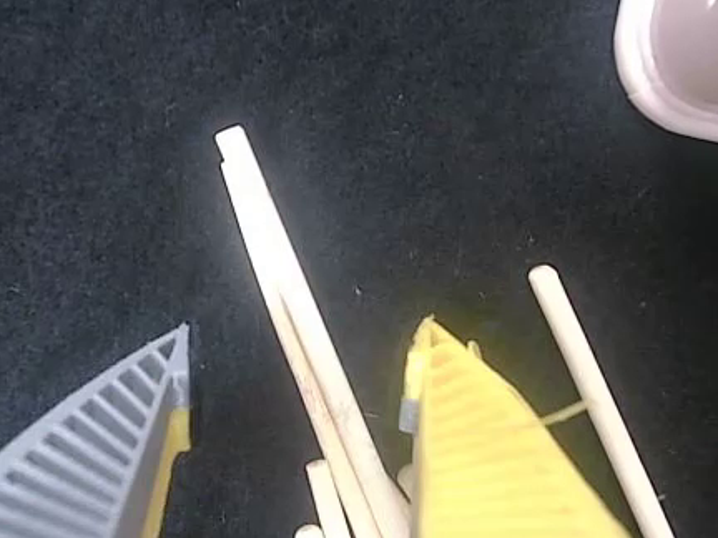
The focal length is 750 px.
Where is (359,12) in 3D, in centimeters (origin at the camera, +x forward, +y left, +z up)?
(16.1, 0.0, 5.5)

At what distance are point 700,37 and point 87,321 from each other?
0.13m

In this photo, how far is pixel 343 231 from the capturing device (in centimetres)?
16.1

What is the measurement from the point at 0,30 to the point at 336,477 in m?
0.12

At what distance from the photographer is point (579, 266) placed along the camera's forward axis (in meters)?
0.17

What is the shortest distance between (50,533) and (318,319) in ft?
0.27

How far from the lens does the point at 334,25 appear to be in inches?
6.30

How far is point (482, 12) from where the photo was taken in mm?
165

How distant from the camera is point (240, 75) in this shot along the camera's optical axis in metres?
0.16

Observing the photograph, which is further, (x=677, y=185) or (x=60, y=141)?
(x=677, y=185)

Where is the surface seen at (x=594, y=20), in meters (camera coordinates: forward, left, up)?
(0.169, -0.050, 0.054)

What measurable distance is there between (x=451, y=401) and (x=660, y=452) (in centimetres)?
8.2

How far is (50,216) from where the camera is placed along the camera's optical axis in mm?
152

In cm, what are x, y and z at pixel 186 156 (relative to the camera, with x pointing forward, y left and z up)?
(15.6, 3.6, 2.4)

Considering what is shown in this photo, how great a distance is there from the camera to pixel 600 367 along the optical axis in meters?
0.17

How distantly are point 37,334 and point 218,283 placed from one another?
39 millimetres

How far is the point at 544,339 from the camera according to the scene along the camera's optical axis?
0.17 meters

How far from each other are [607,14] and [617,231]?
0.05 metres

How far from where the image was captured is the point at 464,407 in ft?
0.36
